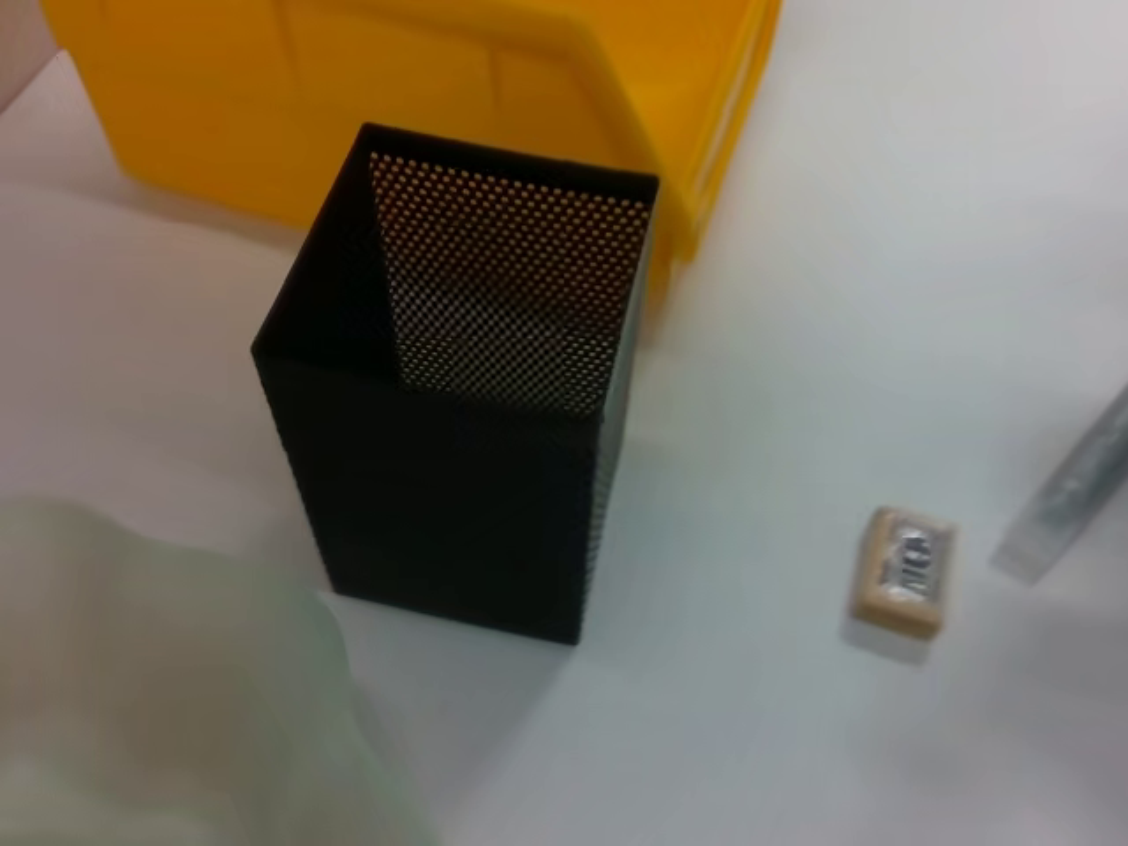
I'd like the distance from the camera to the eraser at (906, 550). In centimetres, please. Maybe 30.0 centimetres.
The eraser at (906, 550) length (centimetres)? It comes to about 3.5 centimetres.
